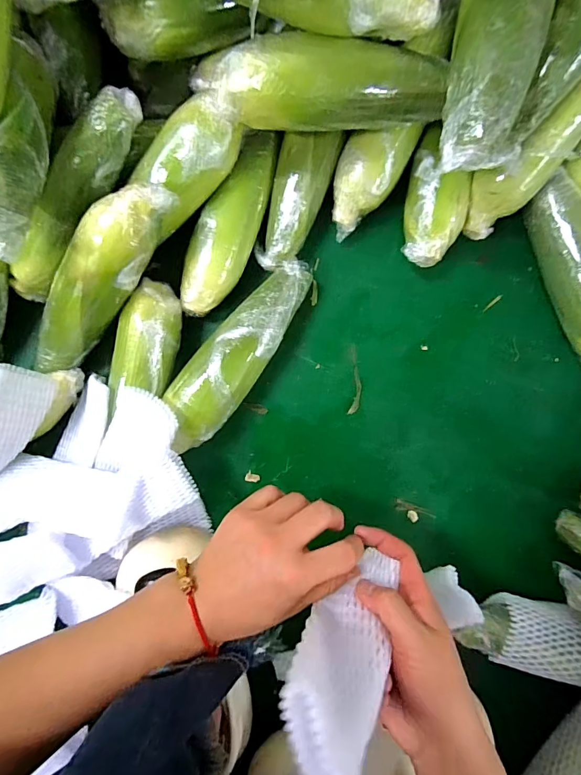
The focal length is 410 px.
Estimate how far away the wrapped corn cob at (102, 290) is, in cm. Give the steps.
Edge pixels: (146, 186), (46, 372)
True span ≈ 20.1 cm
Apparent span = √((146 - 46)² + (372 - 186)²) = 211 px
Depth = focal length × true span / apparent span = 410 × 20.1 / 211 = 39.1 cm
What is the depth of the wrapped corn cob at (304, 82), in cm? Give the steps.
Edge pixels: (190, 82), (447, 82)
True span ≈ 21.1 cm
Apparent span = 447 - 190 = 257 px
Depth = focal length × true span / apparent span = 410 × 21.1 / 257 = 33.7 cm
